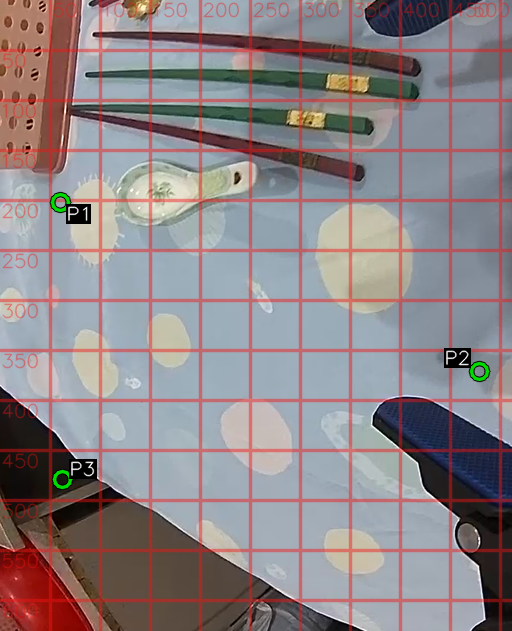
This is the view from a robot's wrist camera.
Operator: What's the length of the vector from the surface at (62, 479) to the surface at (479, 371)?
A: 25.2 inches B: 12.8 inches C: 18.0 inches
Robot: A: 25.2 inches
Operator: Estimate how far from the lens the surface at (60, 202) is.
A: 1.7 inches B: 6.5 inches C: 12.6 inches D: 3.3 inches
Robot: C: 12.6 inches
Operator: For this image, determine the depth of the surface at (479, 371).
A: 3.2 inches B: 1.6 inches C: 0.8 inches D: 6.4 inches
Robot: D: 6.4 inches
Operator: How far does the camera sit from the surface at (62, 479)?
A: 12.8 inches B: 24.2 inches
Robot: B: 24.2 inches
